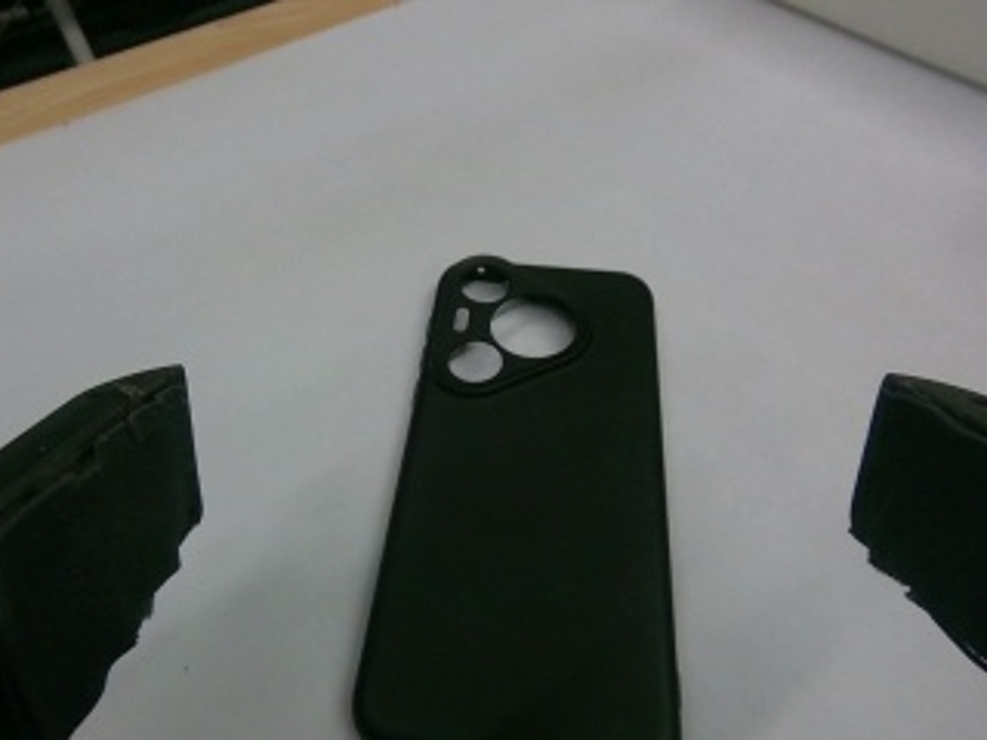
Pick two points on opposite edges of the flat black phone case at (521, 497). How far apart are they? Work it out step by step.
Physical size ≈ 7.6 cm
Edges: (396, 497), (664, 497)
Size in the image = 664 − 396 = 268 px
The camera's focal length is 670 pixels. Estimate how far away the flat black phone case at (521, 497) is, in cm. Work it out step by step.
Distance from the camera = focal length × physical size ÷ size in the image = 670 × 7.6 ÷ 268 = 19.0 cm
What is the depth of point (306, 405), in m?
0.224
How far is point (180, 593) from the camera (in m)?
0.185
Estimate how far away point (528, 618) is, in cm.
16.9
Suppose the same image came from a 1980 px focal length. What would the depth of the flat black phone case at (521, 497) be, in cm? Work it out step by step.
Distance from the camera = focal length × physical size ÷ size in the image = 1980 × 7.6 ÷ 268 = 56.1 cm
